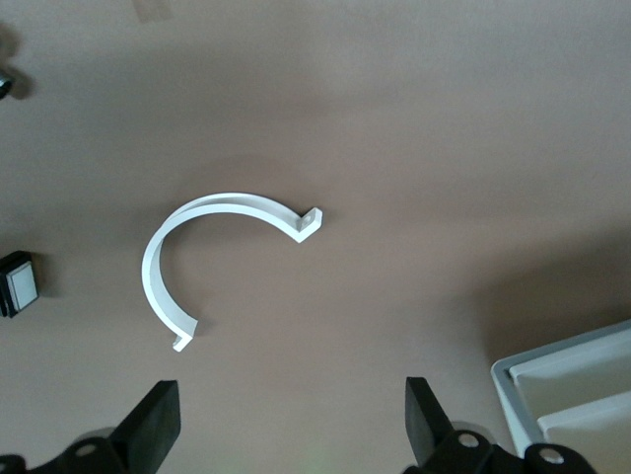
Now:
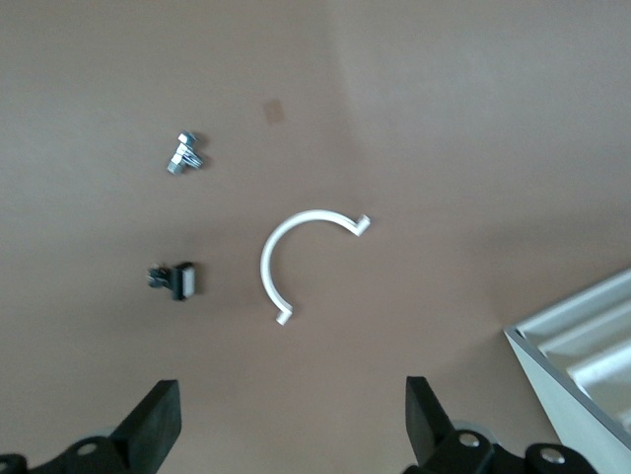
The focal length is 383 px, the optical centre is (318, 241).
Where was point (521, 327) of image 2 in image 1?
[513, 367]
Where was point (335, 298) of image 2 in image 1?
[261, 316]
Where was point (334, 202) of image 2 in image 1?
[265, 181]
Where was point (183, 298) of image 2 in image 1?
[13, 313]
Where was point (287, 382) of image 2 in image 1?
[192, 405]
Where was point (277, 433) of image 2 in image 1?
[181, 452]
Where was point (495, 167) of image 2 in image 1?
[542, 151]
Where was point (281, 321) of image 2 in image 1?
[177, 347]
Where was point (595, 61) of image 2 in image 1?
out of view
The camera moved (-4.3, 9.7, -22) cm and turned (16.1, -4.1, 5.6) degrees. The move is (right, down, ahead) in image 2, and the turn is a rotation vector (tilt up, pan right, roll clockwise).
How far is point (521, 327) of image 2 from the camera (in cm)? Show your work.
Match in image 1: (513, 367)
Lens distortion: small
Without the rotation = (513, 367) rotated by (-16.1, 4.1, -5.6) degrees = (601, 485)
Shift in y = 485 − 327 = 158 px
Pixels from centre = 485 − 241 = 244 px
Depth = (focal length × move down − pixels from centre × move ahead) / shift = (383 × 9.7 − 244 × (-22)) / 158 = (3715.1 − (-5368)) / 158 = 9083.1 / 158 = 57.5 cm
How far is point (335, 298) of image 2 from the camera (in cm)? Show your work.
Match in image 1: (261, 316)
Lens distortion: small
Without the rotation = (261, 316) rotated by (-16.1, 4.1, -5.6) degrees = (298, 441)
Shift in y = 441 − 298 = 143 px
Pixels from centre = 441 − 241 = 200 px
Depth = (focal length × move down − pixels from centre × move ahead) / shift = (383 × 9.7 − 200 × (-22)) / 143 = (3715.1 − (-4400)) / 143 = 8115.1 / 143 = 56.7 cm
